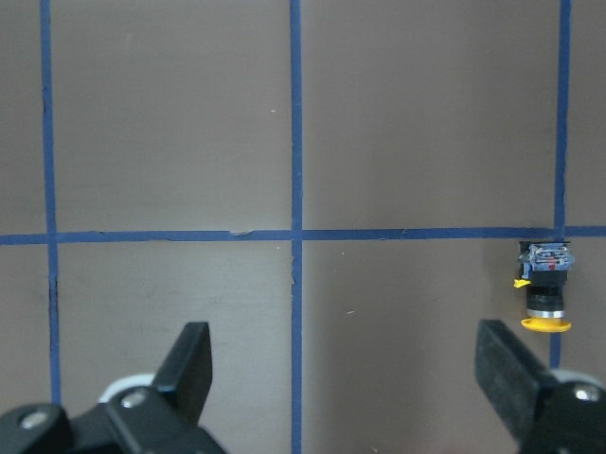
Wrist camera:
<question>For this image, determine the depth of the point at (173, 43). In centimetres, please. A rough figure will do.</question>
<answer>Approx. 41 centimetres</answer>
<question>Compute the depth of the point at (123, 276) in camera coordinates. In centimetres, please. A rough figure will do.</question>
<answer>Approx. 43 centimetres</answer>
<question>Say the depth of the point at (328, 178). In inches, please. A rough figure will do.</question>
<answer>Approx. 16 inches</answer>
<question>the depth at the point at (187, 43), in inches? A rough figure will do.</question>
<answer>Approx. 16 inches</answer>
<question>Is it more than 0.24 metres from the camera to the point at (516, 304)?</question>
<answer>Yes</answer>
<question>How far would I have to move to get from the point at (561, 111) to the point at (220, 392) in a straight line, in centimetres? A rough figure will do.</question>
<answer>Approx. 41 centimetres</answer>
